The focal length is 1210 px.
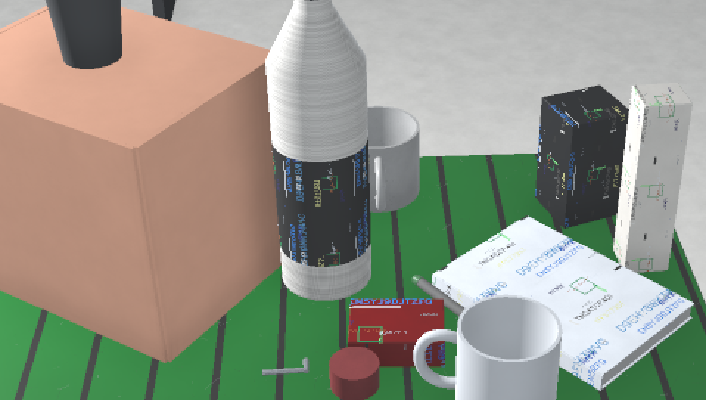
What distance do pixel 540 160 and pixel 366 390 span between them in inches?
13.98

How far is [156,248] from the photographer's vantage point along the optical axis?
3.362 ft

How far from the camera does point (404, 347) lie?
1.06 meters

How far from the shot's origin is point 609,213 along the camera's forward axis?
1254mm

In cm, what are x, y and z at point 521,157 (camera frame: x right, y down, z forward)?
(19.0, -4.8, 136.1)

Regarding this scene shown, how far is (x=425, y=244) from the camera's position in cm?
122.7

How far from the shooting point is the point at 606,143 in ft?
3.94

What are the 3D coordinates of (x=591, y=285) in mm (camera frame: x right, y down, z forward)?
(226, 81, 1133)

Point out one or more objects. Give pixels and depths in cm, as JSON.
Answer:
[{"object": "cylinder", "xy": [354, 374], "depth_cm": 103.2}, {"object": "mug", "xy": [494, 383], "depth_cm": 95.8}, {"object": "box", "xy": [397, 329], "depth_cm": 107.2}]

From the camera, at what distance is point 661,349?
1.08 m

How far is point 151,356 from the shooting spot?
3.597ft

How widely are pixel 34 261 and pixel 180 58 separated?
232 millimetres

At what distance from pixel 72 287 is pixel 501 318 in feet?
1.28

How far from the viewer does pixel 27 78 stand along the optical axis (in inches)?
42.04
